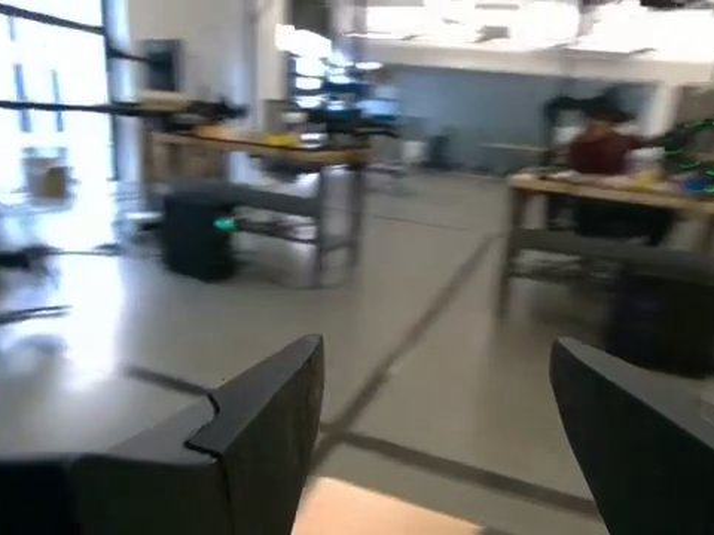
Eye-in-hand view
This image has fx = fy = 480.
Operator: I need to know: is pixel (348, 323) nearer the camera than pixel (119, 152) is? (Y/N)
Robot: Y
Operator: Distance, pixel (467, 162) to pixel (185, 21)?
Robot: Measured in 3D, the distance from pixel (467, 162) to pixel (185, 21) is 2.90 m.
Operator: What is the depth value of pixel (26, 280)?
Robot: Judging by eye, pixel (26, 280) is 2.88 m from the camera.
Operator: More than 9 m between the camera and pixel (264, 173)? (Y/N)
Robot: N
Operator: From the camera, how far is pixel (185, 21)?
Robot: Measured from the camera, pixel (185, 21) is 4.22 m away.
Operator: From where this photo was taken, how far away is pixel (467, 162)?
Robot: The camera is separated from pixel (467, 162) by 4.98 m.
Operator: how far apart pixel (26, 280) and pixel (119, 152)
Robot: The Euclidean distance from pixel (26, 280) to pixel (119, 152) measures 1.53 m.
